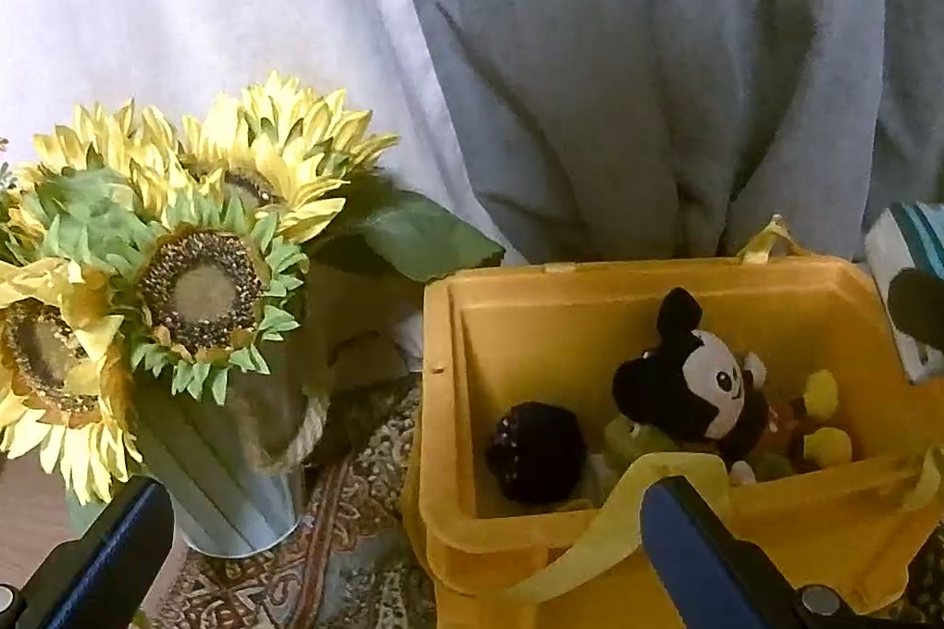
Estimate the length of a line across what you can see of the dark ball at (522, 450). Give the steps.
Real span ≈ 5.9 cm
Edge pixels: (487, 444), (584, 463)
Span in pixels = √((584 - 487)² + (463 - 444)²) = 99 px
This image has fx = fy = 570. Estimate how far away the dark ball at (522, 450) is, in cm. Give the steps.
Distance = focal length × real span / span in pixels = 570 × 5.9 / 99 = 34.0 cm
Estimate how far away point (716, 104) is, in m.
0.32
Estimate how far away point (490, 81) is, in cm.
38.4
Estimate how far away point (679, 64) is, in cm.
30.6
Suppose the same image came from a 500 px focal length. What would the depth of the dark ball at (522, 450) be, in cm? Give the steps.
Distance = focal length × real span / span in pixels = 500 × 5.9 / 99 = 29.8 cm
